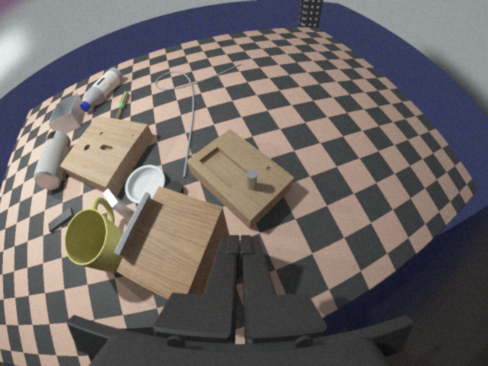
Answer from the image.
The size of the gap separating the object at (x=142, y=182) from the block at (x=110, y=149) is 0.015 meters.
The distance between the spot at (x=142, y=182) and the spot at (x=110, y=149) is 0.104 meters.
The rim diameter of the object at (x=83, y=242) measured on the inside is 0.072 meters.
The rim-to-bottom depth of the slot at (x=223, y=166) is 0.008 meters.
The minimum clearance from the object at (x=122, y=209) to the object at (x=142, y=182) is 0.012 meters.
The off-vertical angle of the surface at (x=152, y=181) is 90°.
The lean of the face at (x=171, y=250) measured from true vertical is 90°.
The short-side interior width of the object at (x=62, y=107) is 0.075 meters.
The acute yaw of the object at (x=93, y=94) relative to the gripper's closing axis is 73°.
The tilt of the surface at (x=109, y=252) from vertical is 2°.
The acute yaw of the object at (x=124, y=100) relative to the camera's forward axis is 6°.
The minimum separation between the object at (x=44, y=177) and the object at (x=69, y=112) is 0.056 meters.
